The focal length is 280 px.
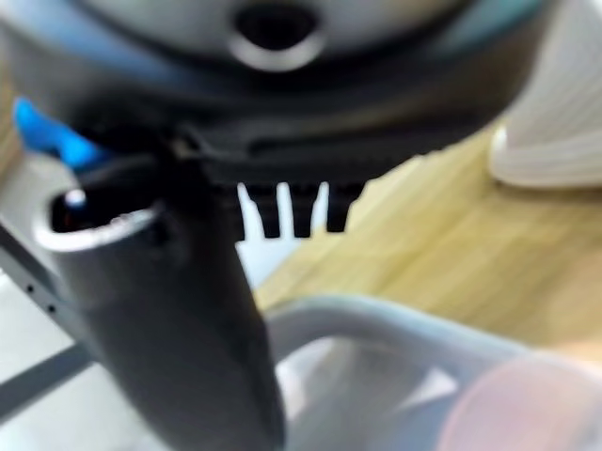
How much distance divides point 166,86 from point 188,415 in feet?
0.221

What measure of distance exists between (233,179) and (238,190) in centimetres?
4.5

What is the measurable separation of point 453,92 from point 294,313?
0.346 feet

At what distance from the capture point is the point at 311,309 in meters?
0.133

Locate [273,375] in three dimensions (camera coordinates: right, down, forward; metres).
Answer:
(-0.007, 0.037, 0.075)

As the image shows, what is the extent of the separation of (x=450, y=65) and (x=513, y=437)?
124 mm

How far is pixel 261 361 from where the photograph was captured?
2.73 inches

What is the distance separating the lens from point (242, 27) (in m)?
0.039

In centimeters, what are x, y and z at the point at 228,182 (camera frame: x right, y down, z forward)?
(-1.6, -1.2, 6.4)

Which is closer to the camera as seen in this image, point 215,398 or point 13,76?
point 13,76

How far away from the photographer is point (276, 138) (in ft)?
0.169

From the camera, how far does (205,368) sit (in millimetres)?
60

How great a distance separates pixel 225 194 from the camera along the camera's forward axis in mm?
90

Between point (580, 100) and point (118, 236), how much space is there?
190 mm

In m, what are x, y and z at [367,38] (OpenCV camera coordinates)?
(0.010, -0.028, 0.041)

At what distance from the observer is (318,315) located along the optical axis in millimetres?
135

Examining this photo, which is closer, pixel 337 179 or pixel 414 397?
pixel 337 179

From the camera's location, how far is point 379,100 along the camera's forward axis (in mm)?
46

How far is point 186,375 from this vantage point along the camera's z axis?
6.0 cm

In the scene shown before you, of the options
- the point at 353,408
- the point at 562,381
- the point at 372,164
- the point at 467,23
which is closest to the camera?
the point at 467,23

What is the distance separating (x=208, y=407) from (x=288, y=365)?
100mm

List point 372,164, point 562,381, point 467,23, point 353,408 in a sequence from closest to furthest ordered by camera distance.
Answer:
1. point 467,23
2. point 372,164
3. point 562,381
4. point 353,408

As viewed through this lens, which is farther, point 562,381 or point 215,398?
point 562,381
